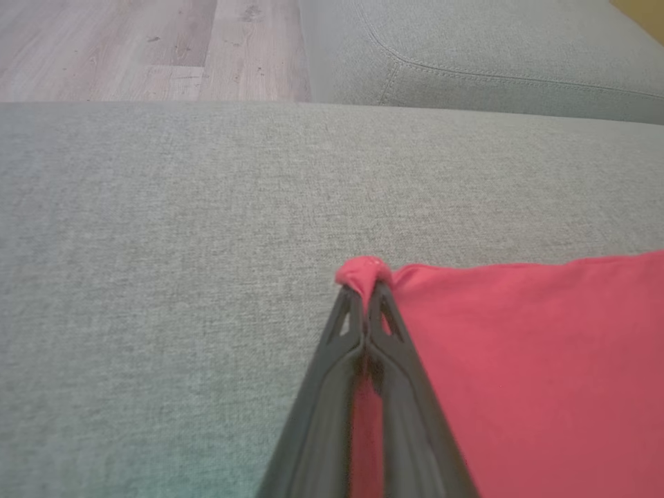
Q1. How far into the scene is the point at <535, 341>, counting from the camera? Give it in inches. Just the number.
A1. 4.6

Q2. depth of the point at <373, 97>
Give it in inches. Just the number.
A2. 15.3

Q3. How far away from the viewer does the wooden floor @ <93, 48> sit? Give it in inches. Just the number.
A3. 36.5

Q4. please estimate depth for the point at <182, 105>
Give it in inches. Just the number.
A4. 8.5

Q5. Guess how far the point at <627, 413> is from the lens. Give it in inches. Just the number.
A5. 4.0

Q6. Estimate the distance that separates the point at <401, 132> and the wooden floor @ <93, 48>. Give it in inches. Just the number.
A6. 42.3

